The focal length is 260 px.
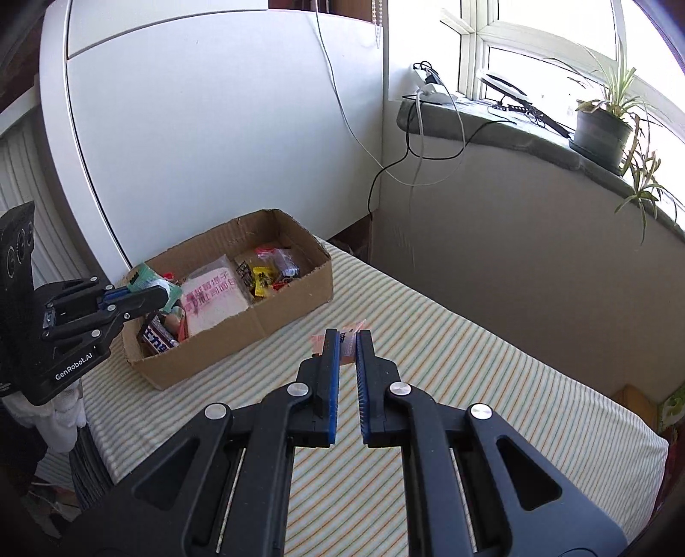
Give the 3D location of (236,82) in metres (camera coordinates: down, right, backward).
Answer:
(-0.281, -0.160, -0.296)

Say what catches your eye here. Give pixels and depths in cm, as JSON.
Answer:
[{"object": "striped bed", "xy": [471, 386], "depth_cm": 23.2}, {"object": "small pink snack packet", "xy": [348, 343], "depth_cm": 12.3}]

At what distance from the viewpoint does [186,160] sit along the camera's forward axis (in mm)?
306

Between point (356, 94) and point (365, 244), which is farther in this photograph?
point (365, 244)

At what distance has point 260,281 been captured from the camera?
32.1 cm

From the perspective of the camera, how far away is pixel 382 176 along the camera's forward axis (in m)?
0.65

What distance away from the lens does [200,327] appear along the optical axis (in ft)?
0.83

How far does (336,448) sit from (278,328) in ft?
0.49

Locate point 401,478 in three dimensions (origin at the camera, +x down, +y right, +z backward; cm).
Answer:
(17.9, 4.9, -17.2)

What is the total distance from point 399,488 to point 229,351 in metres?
0.22

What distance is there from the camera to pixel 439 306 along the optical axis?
316 mm

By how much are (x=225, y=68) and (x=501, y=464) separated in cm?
45.9

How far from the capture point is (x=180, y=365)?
8.72 inches

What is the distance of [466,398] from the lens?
223 mm

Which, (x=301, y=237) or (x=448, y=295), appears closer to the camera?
(x=301, y=237)

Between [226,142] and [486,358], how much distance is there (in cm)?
45.8

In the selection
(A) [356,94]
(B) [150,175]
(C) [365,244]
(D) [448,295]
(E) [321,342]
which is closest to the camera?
(E) [321,342]

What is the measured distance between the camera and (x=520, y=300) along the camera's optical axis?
53.2cm
